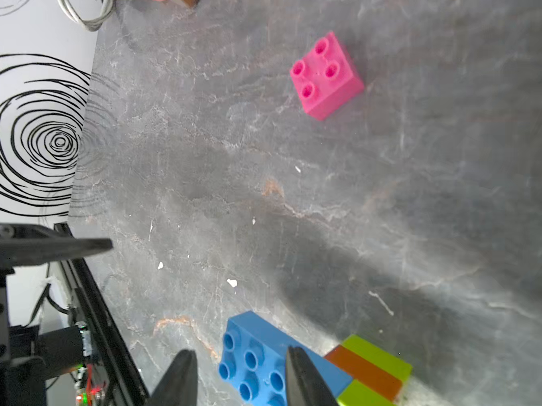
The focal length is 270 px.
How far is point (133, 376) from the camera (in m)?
0.345
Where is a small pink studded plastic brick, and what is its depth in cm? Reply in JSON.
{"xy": [324, 75], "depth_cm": 15.2}
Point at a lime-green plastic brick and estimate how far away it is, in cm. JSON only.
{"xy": [380, 358], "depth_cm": 13.8}
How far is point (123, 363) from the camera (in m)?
0.371
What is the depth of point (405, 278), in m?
0.141
